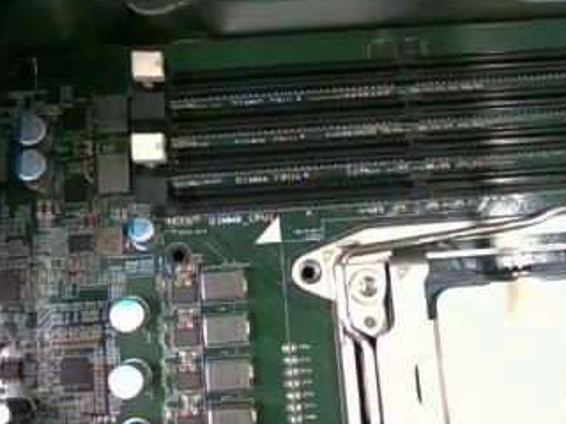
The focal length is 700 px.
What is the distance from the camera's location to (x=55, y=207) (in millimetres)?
174

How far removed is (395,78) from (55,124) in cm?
8.9

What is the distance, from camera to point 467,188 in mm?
179

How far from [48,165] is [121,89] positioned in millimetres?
27

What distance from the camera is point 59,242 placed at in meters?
0.173

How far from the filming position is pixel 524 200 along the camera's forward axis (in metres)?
0.178

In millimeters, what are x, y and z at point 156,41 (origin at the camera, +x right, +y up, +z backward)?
(-34, 45, -182)

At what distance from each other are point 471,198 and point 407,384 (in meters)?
0.049

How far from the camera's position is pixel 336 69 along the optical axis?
0.181m

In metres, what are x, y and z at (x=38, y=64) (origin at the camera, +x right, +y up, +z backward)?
(-0.065, 0.039, -0.180)

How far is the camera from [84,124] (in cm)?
17.8

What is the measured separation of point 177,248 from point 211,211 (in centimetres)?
1.2

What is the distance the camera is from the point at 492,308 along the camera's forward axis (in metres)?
0.168

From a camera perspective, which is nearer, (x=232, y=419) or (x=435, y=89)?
(x=232, y=419)

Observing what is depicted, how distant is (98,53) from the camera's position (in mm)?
180

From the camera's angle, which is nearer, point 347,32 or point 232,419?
point 232,419
